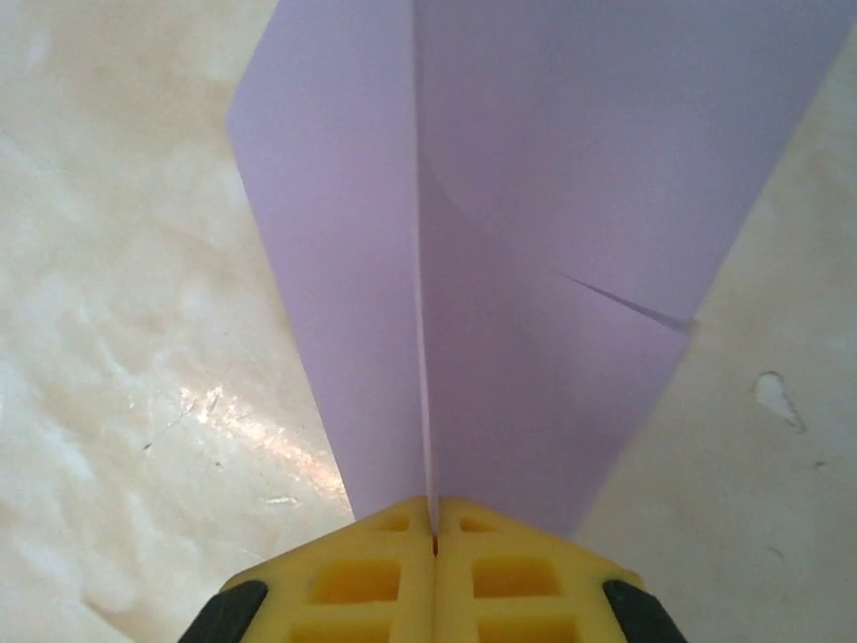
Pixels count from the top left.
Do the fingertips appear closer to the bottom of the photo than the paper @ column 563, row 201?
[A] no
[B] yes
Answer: B
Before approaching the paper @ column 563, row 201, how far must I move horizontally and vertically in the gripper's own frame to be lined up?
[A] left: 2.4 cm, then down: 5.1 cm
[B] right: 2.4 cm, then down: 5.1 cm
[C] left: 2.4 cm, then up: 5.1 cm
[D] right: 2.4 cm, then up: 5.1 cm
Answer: D
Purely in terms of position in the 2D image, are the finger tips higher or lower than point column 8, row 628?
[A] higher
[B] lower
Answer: A
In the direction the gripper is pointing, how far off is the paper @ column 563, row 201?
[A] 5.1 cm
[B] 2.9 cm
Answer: B
